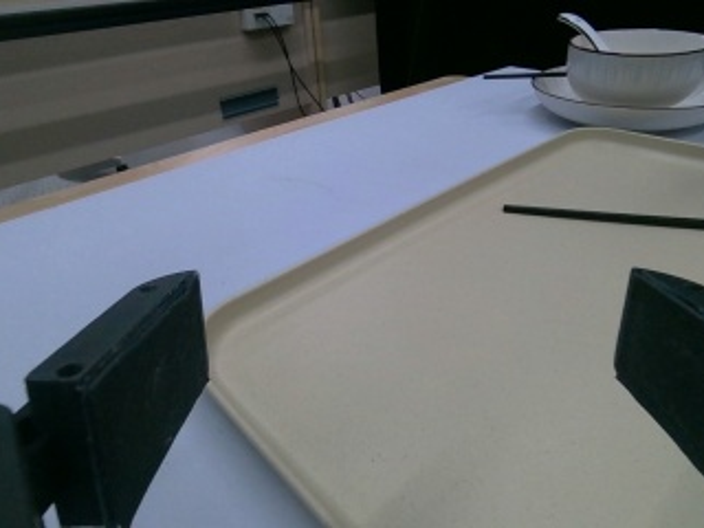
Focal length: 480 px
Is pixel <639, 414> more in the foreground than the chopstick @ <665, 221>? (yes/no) yes
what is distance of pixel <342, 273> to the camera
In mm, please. roughly 261 mm
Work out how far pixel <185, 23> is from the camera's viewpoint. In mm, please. roughly 1255 mm
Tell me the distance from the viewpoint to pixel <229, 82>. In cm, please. roughly 139.4 cm
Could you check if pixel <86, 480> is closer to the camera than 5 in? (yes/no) yes
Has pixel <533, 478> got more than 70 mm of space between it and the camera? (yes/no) yes
